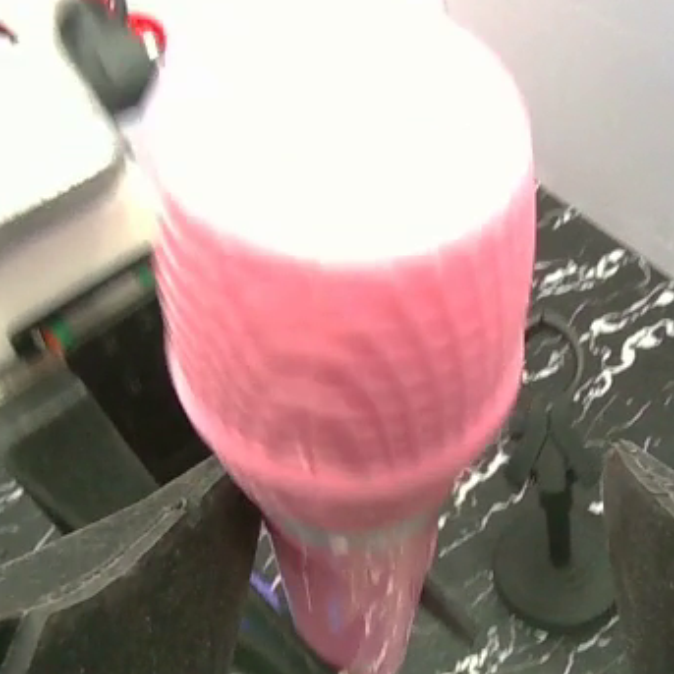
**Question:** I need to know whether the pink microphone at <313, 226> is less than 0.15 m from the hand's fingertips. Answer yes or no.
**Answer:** yes

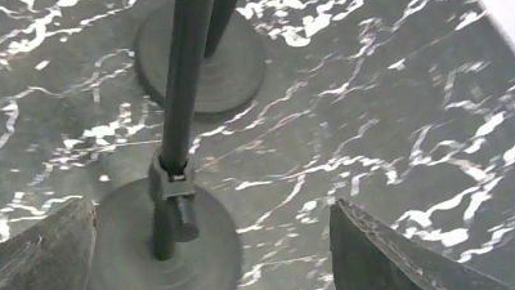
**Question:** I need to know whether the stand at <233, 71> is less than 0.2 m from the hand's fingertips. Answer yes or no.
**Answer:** no

